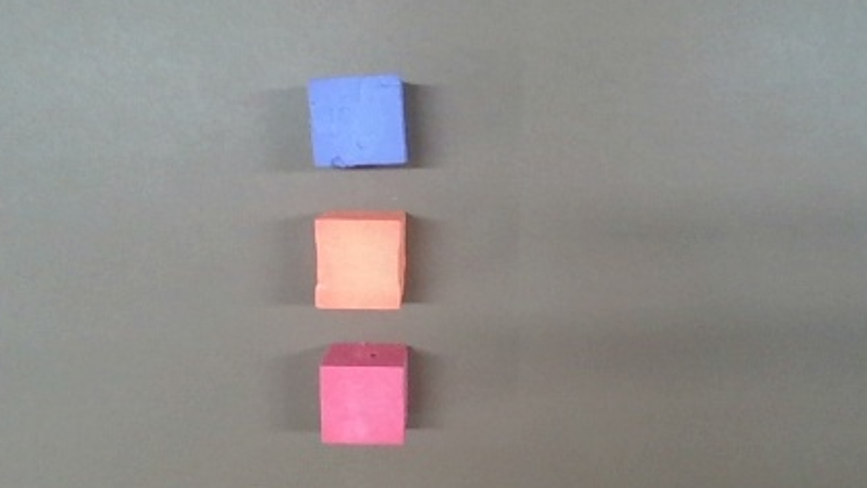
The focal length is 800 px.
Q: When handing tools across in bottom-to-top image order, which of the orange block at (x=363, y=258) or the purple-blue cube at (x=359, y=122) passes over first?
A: the orange block
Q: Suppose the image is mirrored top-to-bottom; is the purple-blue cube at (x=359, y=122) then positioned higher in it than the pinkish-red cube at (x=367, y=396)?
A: no
